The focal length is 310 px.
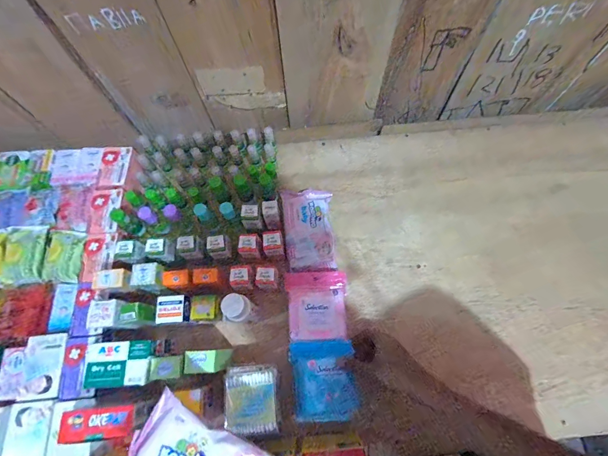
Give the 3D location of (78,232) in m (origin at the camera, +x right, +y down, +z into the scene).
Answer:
(-0.422, 0.009, 0.593)

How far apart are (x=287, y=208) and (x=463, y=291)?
0.37 m

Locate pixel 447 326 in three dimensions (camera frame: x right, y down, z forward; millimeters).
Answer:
(261, 178, 560)

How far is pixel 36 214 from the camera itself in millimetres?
606

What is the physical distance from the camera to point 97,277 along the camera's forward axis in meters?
0.49

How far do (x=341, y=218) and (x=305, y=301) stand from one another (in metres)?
0.19

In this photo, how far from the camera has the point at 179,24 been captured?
52.0 cm

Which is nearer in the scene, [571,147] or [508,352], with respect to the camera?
[508,352]

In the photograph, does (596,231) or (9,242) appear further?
(596,231)

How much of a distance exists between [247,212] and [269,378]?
0.876ft

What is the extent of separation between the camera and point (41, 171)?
651 mm

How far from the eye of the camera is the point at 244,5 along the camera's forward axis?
0.48 metres

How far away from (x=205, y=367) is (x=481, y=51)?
0.73m

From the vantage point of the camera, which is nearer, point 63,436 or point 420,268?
point 63,436

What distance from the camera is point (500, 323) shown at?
0.56 meters

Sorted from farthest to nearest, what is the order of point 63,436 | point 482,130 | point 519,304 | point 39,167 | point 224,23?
point 482,130 > point 39,167 > point 519,304 > point 224,23 > point 63,436

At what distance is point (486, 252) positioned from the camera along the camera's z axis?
666 mm

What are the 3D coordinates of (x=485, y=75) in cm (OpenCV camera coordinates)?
(37.8, -31.7, 64.5)

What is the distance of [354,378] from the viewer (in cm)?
48.4

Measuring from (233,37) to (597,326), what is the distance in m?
0.83

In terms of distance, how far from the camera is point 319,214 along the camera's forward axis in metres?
0.60

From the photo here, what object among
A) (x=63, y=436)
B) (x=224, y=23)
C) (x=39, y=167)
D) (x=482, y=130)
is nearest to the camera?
(x=63, y=436)

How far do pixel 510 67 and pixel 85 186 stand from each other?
0.88 m
